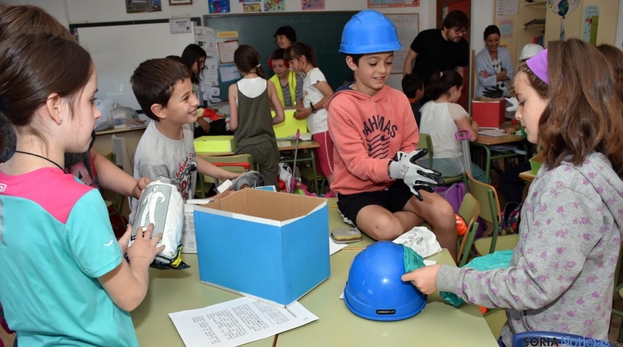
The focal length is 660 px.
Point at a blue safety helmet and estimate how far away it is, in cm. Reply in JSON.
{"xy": [381, 285], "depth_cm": 178.3}
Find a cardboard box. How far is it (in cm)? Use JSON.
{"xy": [264, 244], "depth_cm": 184.3}
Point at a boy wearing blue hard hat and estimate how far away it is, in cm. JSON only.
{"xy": [381, 143], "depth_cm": 286.3}
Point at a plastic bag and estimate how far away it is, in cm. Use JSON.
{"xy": [163, 220], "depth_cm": 191.8}
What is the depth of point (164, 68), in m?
2.758
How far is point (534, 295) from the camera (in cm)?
172.9
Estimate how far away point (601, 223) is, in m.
1.721
